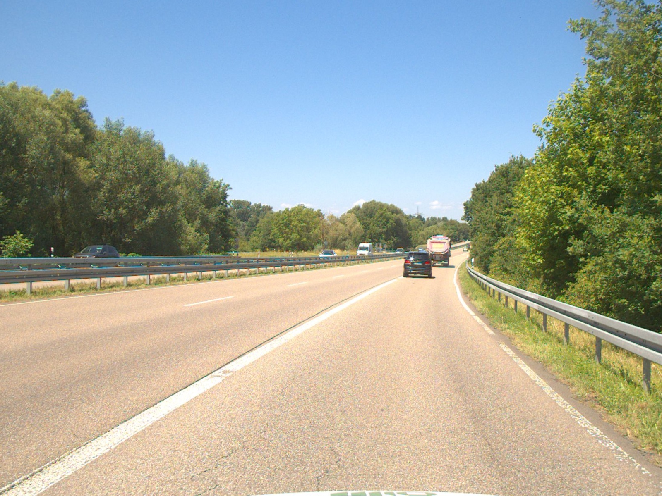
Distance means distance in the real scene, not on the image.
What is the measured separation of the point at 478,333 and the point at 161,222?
5474cm

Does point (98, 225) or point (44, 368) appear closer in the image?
point (44, 368)

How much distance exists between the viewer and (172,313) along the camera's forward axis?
15.0 m

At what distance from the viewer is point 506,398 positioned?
23.2 feet

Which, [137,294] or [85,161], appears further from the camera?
[85,161]

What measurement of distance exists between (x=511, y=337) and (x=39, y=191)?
44.9m

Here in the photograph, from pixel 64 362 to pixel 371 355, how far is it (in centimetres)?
411

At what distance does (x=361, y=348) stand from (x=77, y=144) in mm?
55064

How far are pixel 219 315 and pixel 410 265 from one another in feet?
98.6

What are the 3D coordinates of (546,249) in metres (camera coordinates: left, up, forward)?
(-6.24, -0.04, 19.21)

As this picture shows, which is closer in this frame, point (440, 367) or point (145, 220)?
point (440, 367)

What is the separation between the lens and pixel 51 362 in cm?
834

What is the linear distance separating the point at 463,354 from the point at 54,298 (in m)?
12.3

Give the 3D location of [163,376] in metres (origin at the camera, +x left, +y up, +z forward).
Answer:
(1.90, -1.39, 7.67)

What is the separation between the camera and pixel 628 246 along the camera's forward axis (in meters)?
10.8

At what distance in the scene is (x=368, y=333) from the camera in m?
12.3

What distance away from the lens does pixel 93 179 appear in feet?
190

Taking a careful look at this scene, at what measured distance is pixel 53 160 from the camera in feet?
159

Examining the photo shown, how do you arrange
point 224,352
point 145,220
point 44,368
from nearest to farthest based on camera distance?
point 44,368 < point 224,352 < point 145,220

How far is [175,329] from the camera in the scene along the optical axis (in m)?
12.1

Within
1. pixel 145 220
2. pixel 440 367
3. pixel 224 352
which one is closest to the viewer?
pixel 440 367

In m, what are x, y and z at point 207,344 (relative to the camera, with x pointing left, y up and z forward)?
(1.91, -1.42, 10.40)

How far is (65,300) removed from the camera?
1746 centimetres
